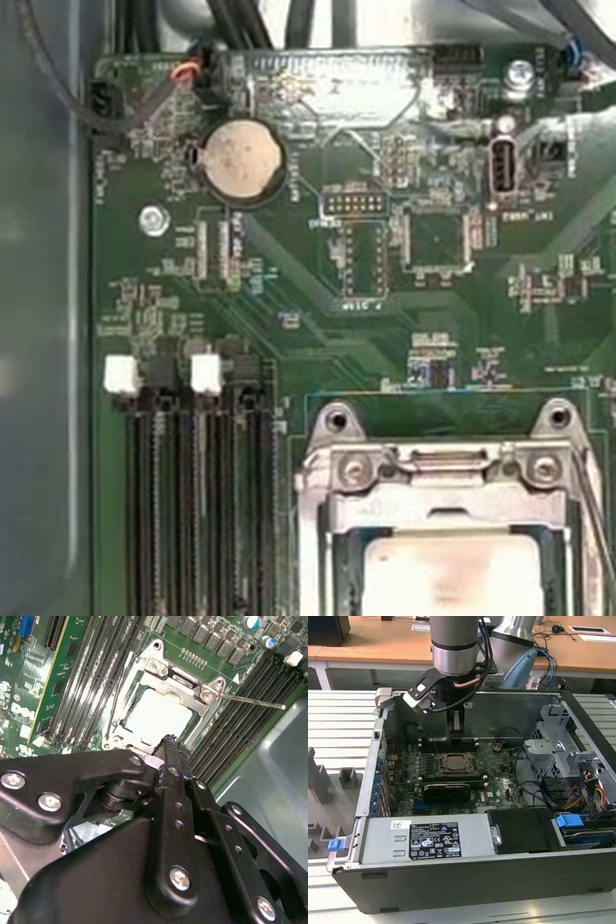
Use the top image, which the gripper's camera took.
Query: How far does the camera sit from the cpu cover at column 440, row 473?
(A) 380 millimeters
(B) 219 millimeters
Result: (B) 219 millimeters
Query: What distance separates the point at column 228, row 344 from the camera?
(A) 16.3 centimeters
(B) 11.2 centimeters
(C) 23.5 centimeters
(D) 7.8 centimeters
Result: (C) 23.5 centimeters
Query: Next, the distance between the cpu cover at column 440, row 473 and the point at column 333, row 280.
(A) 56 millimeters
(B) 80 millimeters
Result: (A) 56 millimeters
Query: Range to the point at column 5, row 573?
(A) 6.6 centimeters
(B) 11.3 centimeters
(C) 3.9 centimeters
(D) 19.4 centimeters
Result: (D) 19.4 centimeters
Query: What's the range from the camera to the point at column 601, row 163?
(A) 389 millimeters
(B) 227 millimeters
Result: (B) 227 millimeters
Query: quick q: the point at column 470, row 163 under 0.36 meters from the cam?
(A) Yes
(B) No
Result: (A) Yes
